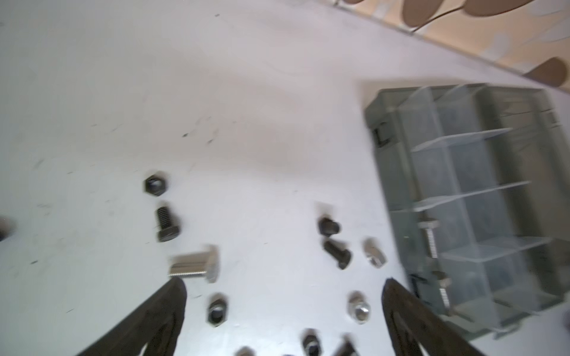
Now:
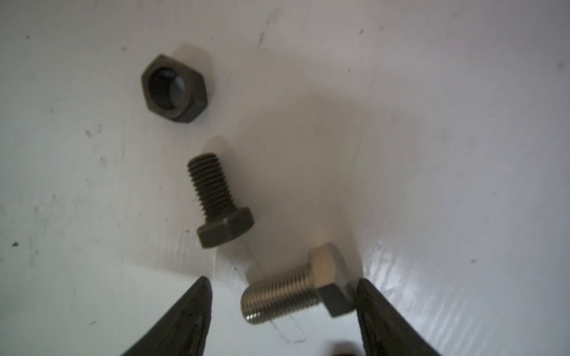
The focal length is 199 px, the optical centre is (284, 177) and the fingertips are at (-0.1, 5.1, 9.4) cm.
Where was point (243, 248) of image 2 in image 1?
[174, 246]
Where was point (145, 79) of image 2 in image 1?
[144, 182]
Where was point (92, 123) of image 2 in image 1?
[111, 197]
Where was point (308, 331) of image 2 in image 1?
[201, 291]
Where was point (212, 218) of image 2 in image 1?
[163, 227]
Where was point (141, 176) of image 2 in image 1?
[130, 218]
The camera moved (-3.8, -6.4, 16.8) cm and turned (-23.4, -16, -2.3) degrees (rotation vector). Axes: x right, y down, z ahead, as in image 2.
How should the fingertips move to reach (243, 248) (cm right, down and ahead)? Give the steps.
Match in image 1: (174, 246)
Lens distortion: small
Corrected for the turn = (174, 246) rotated by (23.4, 16, 2.3) degrees = (241, 156)
Disparity in y = 156 - 248 = -92 px
Pixels from centre = 156 - 177 = -21 px
Depth = (focal length × move down - pixels from centre × move ahead) / disparity = (199 × (-6.4) - (-21) × 16.8) / (-92) = (-1273.6 - (-352.8)) / (-92) = -920.8 / (-92) = 10.0 cm
Right of the camera ≈ -2.0 cm
Down from the camera ≈ 3.3 cm
Offset = (right, down, depth) - fingertips = (-2.0, 3.3, 10.0) - (-0.1, 5.1, 9.4) = (-1.9, -1.8, 0.6) cm
Between the fingers? maybe
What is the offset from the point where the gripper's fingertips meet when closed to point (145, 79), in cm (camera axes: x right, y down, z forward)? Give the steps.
Match in image 1: (144, 182)
Lens distortion: small
Corrected for the turn = (144, 182) rotated by (23.4, 16, 2.3) degrees = (210, 97)
Disparity in x = 210 - 145 = 65 px
Pixels from centre = 210 - 284 = -74 px
Depth = (focal length × move right - pixels from centre × move ahead) / disparity = (199 × (-3.8) - (-74) × 16.8) / 65 = (-756.2 - (-1243.2)) / 65 = 487 / 65 = 7.5 cm
Right of the camera ≈ -5.2 cm
Down from the camera ≈ -3.5 cm
Offset = (right, down, depth) - fingertips = (-5.2, -3.5, 7.5) - (-0.1, 5.1, 9.4) = (-5.1, -8.6, -1.9) cm
Between the fingers? no
